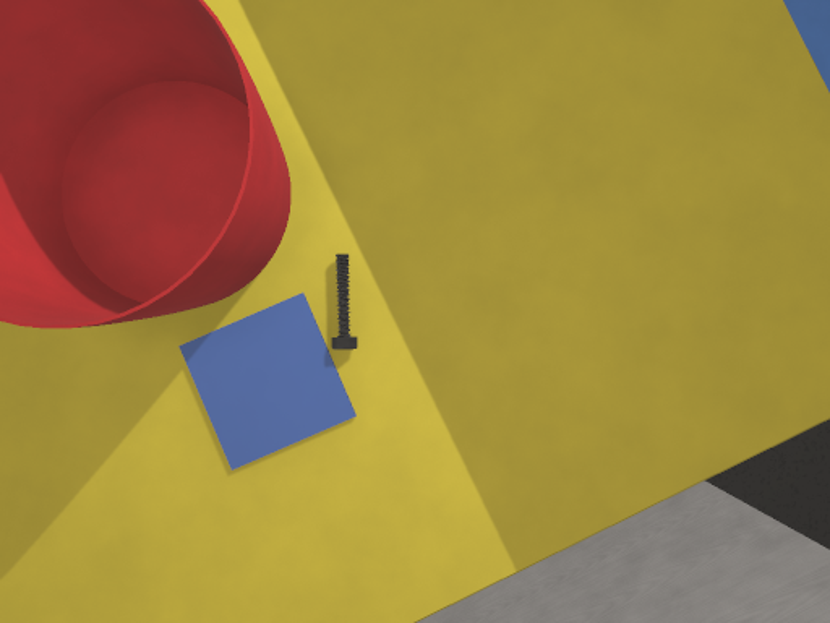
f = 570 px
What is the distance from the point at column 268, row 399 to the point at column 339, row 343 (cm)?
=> 7cm
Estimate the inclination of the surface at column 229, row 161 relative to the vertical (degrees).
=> 90 degrees
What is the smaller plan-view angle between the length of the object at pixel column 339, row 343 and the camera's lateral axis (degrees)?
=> 88 degrees
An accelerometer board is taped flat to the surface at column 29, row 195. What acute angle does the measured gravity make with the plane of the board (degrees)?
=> 6 degrees
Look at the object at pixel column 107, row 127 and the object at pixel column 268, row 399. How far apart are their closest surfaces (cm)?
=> 2cm
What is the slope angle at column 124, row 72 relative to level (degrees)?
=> 84 degrees
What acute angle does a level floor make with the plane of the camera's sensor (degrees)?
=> 1 degree
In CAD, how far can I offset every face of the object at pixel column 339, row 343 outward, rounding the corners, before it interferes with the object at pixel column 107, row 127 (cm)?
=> 4cm
